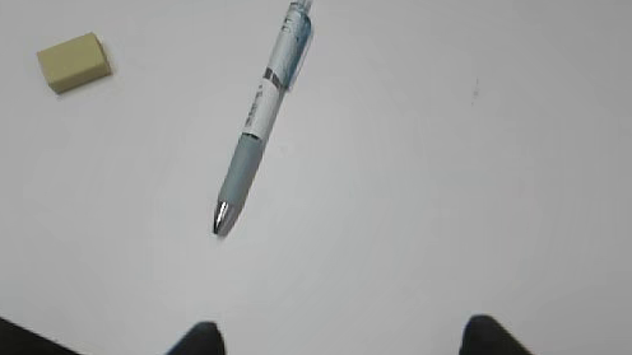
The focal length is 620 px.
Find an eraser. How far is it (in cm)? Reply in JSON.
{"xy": [73, 61], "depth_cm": 33.1}
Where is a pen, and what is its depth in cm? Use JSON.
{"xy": [258, 126], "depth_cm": 32.4}
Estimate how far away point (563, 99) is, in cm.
33.9
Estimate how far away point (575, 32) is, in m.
0.35
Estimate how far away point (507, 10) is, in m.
0.35
